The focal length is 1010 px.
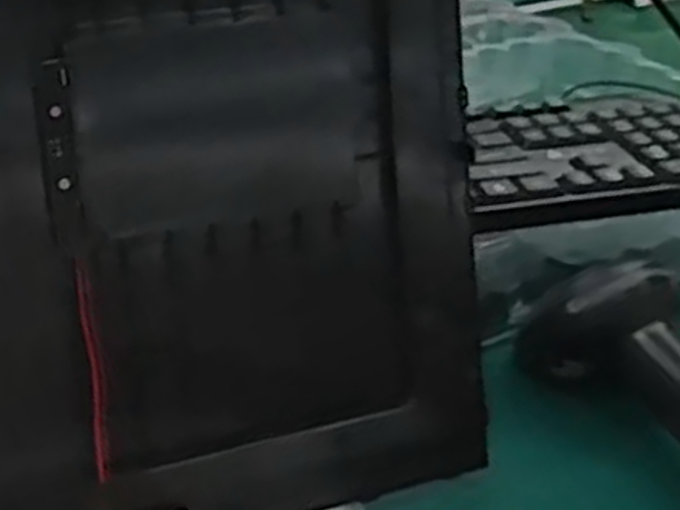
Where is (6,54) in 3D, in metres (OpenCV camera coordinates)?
(-0.120, -0.072, 0.345)

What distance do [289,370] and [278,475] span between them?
0.045m

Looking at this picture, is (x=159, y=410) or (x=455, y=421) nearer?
(x=159, y=410)

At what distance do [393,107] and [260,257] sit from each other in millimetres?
86

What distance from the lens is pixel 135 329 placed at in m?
0.403

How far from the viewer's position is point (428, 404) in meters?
0.458

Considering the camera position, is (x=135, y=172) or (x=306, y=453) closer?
(x=135, y=172)

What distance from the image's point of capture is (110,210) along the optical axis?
0.387 meters

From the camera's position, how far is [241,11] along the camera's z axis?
1.295 feet

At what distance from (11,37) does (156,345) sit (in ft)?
0.455

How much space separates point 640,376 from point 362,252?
0.533 ft

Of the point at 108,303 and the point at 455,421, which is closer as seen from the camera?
the point at 108,303

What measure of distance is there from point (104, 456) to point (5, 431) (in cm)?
4.2

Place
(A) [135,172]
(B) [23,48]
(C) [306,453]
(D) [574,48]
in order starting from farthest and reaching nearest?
(D) [574,48] > (C) [306,453] > (A) [135,172] > (B) [23,48]

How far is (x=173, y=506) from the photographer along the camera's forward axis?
1.379ft

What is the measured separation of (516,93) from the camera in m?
0.907

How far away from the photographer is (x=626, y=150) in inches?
24.37

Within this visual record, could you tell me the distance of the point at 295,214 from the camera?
1.394 ft

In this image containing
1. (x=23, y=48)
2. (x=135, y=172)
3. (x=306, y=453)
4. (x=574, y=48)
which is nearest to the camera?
(x=23, y=48)

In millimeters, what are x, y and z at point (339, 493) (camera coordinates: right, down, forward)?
(-2, 103, 454)

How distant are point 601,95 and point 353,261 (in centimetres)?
32.1

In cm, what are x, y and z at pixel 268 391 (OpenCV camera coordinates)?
(-3.2, 5.8, 43.4)

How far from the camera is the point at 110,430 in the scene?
0.402 meters
